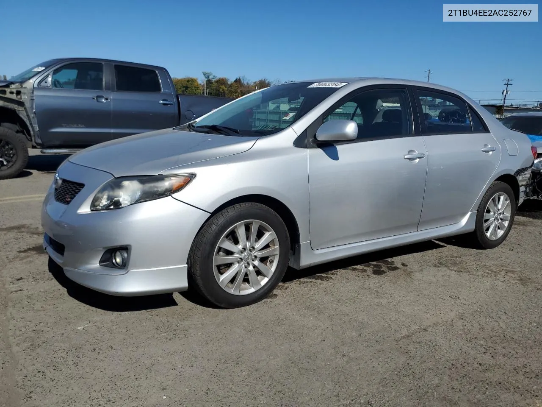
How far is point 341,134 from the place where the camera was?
3398 mm

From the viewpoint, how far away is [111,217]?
2857mm

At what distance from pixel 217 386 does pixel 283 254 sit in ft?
3.88

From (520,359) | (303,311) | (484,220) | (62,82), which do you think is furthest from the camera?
(62,82)

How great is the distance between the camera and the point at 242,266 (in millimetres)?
3234

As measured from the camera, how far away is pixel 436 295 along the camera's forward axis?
3680mm

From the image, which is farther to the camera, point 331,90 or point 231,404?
point 331,90

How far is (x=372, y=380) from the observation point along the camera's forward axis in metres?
2.52

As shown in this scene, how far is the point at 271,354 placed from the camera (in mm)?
2742

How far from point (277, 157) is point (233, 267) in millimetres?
826

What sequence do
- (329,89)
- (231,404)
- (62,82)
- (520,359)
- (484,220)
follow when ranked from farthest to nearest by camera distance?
(62,82) → (484,220) → (329,89) → (520,359) → (231,404)

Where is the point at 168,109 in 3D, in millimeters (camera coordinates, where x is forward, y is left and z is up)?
(8648, 1881, 1718)

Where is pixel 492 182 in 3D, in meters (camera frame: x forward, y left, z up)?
(4.69, -2.20, 0.21)

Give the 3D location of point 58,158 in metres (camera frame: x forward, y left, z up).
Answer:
(10.75, 4.85, 1.02)

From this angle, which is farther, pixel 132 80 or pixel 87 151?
pixel 132 80

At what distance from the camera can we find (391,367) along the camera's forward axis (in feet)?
8.66

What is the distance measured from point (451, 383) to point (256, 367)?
105 cm

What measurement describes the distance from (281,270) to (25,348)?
1683mm

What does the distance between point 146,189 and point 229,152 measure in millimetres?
633

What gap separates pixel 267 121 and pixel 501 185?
2615 millimetres

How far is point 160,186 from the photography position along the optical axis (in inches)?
115

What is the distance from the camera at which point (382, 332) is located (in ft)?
9.98

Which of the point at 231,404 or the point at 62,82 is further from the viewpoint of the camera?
the point at 62,82
